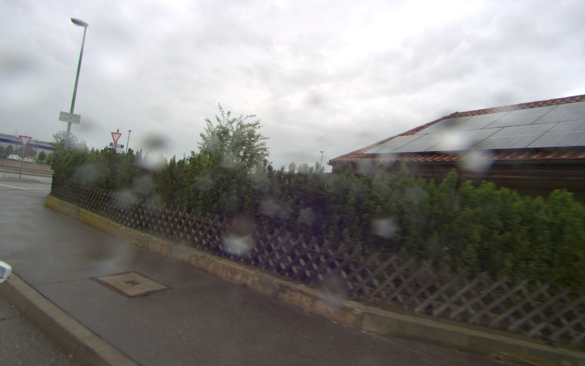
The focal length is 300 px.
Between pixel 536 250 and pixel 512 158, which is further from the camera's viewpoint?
pixel 512 158

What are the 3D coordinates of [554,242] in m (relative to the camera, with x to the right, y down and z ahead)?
(3.10, 0.59, 3.58)

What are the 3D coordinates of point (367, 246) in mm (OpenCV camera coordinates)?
(943, 684, 3836)

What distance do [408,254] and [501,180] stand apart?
3.52 meters

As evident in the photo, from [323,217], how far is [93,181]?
6.68 meters

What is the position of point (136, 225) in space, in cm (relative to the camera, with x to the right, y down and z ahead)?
(-327, 69, 623)

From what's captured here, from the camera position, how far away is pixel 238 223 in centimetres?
441

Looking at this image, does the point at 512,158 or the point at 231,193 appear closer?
the point at 231,193

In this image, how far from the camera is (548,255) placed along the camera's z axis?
3449 mm

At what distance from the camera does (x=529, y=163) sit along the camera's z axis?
209 inches

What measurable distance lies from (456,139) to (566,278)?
498cm

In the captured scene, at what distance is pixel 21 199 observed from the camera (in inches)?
416

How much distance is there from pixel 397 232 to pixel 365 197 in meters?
0.58

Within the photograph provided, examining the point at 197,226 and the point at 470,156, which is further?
the point at 470,156

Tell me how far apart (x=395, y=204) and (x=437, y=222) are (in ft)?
1.97

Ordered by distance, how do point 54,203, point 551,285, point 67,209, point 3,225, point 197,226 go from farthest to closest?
point 54,203 > point 67,209 > point 3,225 > point 197,226 > point 551,285

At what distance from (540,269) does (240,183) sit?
13.6 ft

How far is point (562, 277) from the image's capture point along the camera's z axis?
3.41 meters

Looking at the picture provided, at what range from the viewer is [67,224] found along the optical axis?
679cm

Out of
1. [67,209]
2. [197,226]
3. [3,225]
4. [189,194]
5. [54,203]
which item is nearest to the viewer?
[197,226]

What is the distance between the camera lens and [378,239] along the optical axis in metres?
3.84

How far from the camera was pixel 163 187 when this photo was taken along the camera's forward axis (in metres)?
5.77

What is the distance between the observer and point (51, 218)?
7.50 m
